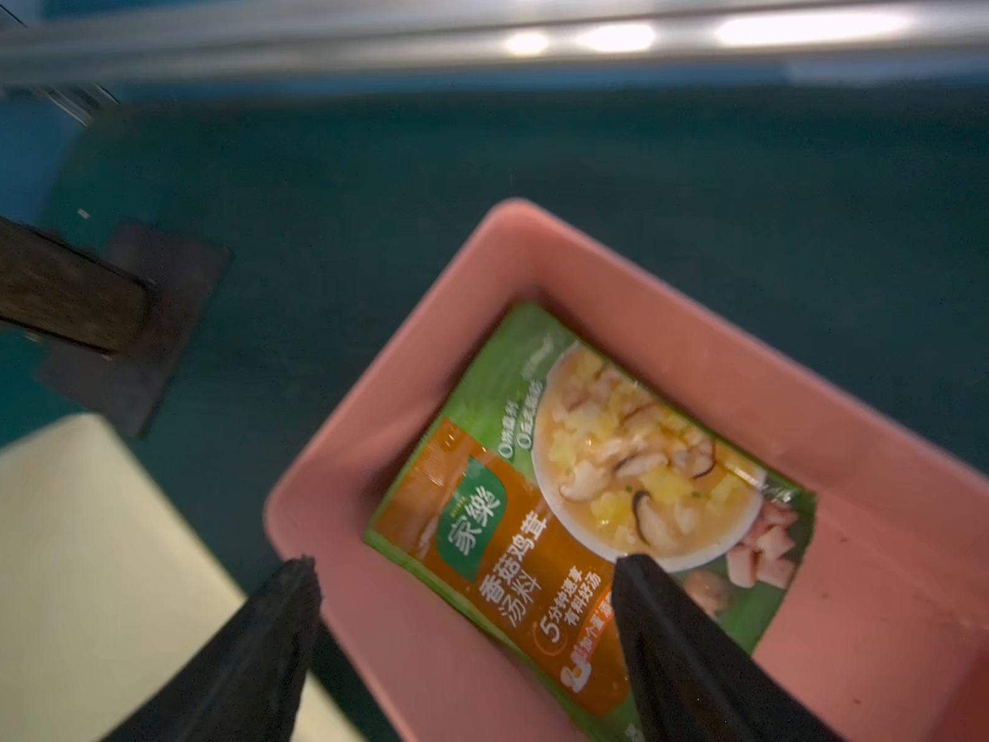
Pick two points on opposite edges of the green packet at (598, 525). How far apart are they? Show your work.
Real size ≈ 11.9 cm
Edges: (513, 650), (678, 410)
Apparent size = √((678 − 513)² + (650 − 410)²) = 291 px
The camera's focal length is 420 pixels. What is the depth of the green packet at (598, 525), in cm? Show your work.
Distance = focal length × real size ÷ apparent size = 420 × 11.9 ÷ 291 = 17.2 cm
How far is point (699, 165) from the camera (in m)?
0.246
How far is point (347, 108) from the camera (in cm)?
34.5
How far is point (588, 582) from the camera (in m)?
0.175
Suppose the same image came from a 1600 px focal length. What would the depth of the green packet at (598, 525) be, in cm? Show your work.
Distance = focal length × real size ÷ apparent size = 1600 × 11.9 ÷ 291 = 65.4 cm
